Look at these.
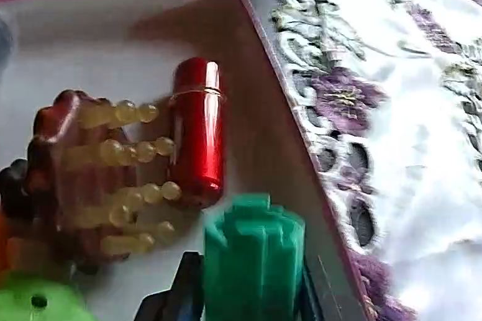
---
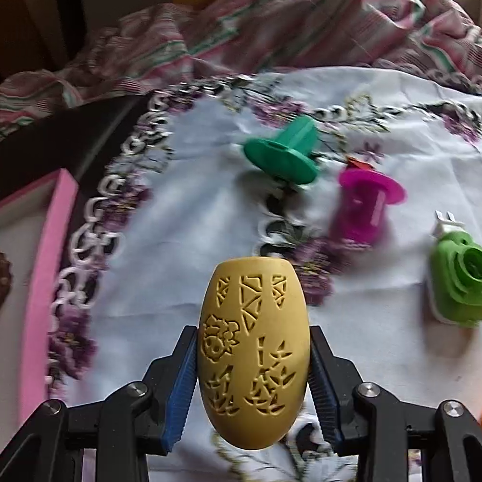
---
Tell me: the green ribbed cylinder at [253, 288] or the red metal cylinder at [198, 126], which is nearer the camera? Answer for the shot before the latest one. green ribbed cylinder
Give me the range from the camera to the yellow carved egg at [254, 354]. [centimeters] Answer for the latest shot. 9.6
